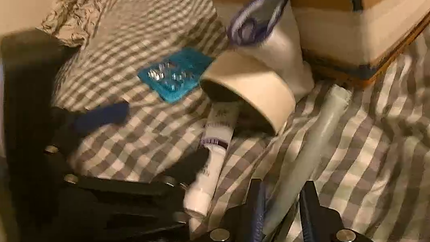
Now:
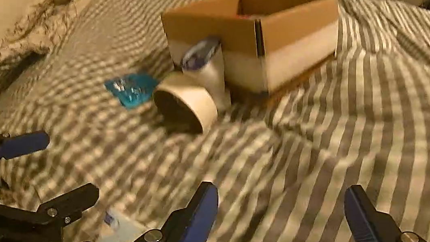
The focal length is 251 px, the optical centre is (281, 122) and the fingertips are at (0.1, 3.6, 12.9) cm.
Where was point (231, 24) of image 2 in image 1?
out of view
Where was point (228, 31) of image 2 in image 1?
out of view
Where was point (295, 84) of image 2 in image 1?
[399, 50]
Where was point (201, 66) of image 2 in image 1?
[263, 35]
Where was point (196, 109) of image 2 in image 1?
[261, 103]
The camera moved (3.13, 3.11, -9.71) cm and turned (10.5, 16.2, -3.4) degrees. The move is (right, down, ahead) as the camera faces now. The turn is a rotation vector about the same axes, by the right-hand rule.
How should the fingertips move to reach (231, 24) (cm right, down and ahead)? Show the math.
Same point in image 1: out of view, so can't triangulate
Depth by eye ≈ 26.0 cm
Right of the camera ≈ -5.6 cm
Down from the camera ≈ -10.8 cm
From the fingertips = (right, down, depth) − fingertips = (-5.6, -10.8, 26.0) − (0.1, 3.6, 12.9) = (-5.7, -14.4, 13.1) cm
Between the fingers? no
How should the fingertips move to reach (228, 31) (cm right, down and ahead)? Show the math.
Same point in image 1: out of view, so can't triangulate
Depth by eye ≈ 26.7 cm
Right of the camera ≈ -6.1 cm
Down from the camera ≈ -10.4 cm
From the fingertips = (right, down, depth) − fingertips = (-6.1, -10.4, 26.7) − (0.1, 3.6, 12.9) = (-6.2, -14.0, 13.8) cm
Between the fingers? no
